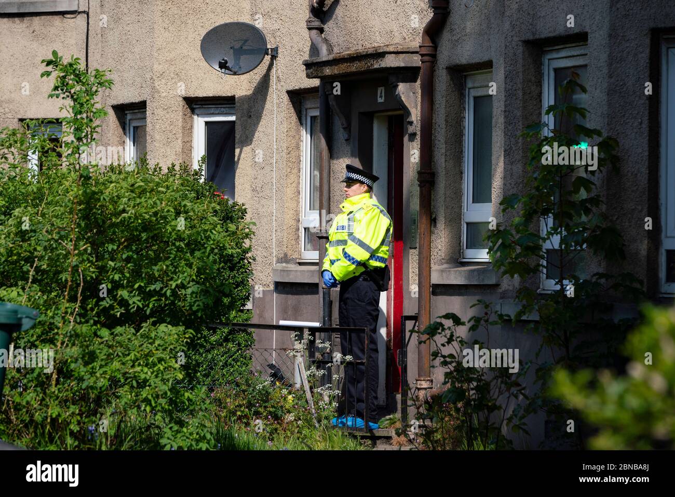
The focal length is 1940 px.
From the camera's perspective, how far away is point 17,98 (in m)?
26.8

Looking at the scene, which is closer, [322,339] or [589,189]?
[589,189]

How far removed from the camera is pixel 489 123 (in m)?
18.4

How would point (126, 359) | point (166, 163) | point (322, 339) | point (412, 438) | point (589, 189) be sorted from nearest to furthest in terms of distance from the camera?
point (126, 359) < point (589, 189) < point (412, 438) < point (322, 339) < point (166, 163)

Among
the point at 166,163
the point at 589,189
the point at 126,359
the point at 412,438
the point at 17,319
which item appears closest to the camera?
the point at 17,319

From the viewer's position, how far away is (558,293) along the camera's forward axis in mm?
14516

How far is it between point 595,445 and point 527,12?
41.3ft

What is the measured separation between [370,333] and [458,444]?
111 inches

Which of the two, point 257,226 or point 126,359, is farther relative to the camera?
point 257,226

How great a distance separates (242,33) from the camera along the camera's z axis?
73.9ft

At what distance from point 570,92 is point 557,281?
5.26 ft

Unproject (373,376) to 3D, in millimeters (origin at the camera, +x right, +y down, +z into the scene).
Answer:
(324, 1152, 17453)

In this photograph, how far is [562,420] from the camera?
1379 cm

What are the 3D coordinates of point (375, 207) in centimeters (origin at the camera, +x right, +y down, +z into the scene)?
(35, -38, 1792)

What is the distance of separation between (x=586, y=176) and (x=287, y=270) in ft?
22.4

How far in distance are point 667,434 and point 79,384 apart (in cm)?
866

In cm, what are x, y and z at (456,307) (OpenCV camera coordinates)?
(111, 55, 1808)

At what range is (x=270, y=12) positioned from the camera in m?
22.8

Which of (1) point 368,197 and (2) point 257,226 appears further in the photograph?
(2) point 257,226

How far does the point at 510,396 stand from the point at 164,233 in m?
3.48

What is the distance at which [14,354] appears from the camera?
12.0 meters

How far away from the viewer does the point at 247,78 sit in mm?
23219

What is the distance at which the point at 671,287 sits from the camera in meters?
14.7
